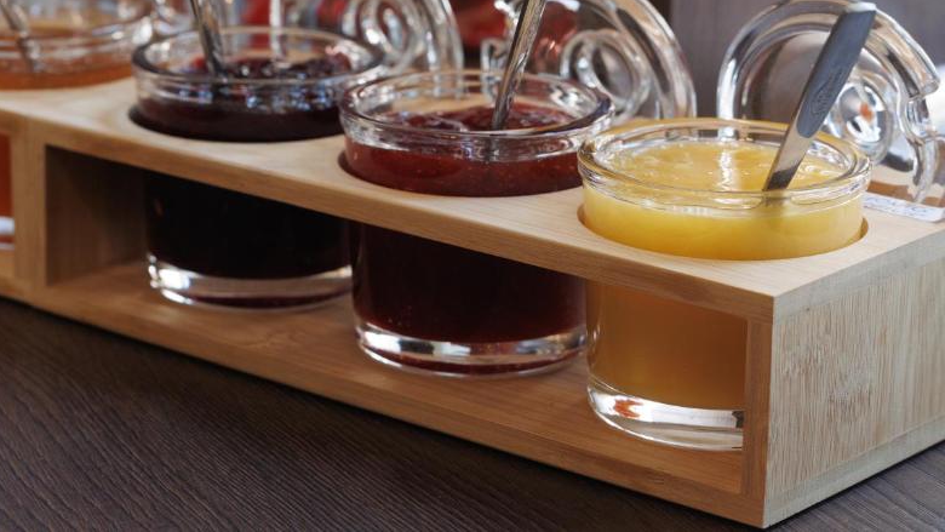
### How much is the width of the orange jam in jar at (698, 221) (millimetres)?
~72 millimetres

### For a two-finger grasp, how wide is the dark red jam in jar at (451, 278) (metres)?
~0.087 metres

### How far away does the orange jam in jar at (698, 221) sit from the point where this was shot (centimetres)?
~74.5 centimetres

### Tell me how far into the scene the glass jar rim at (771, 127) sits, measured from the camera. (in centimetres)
~79.3 centimetres

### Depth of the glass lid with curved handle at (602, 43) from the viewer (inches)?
~34.0 inches

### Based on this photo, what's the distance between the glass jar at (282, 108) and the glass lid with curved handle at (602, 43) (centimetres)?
~10.1 centimetres

